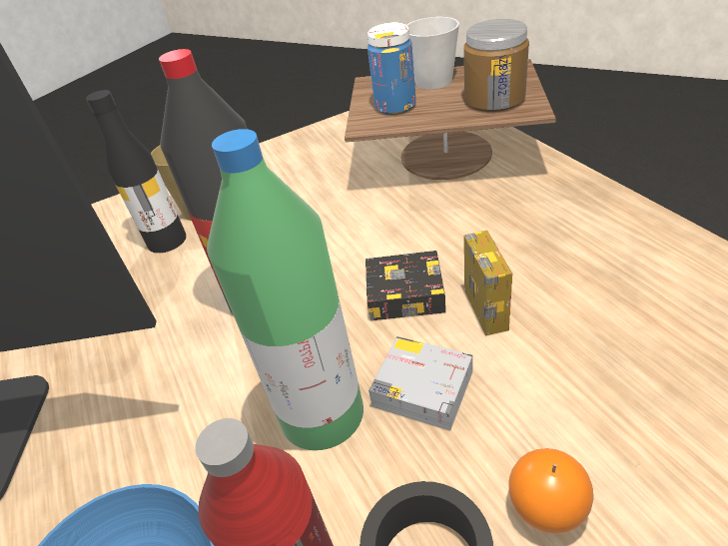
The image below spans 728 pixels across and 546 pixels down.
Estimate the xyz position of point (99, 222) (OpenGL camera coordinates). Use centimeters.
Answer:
(-20.4, 3.9, -42.5)

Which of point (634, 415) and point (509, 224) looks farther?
point (509, 224)

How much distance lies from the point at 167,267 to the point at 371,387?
39.9 centimetres

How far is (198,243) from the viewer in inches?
32.44

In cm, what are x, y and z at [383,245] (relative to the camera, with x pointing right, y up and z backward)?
(2.8, 3.9, -76.1)

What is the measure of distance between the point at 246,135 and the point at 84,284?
0.674 feet

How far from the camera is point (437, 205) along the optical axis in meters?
0.814

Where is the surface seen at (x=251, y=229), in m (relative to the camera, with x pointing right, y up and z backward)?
(-0.077, 0.030, -0.374)

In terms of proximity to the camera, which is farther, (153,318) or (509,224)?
(509,224)

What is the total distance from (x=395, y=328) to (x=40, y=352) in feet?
1.474

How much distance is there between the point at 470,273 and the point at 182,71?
0.360 m

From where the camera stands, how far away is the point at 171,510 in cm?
47.3

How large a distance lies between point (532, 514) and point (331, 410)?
0.189m

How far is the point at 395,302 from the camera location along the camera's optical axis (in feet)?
2.084

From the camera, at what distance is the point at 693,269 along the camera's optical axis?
2.126 feet

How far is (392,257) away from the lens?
688mm

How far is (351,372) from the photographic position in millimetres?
504

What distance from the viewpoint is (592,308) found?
0.622 m

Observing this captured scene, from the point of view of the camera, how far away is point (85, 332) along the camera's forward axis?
19.36 inches

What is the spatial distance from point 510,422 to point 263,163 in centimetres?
34.1
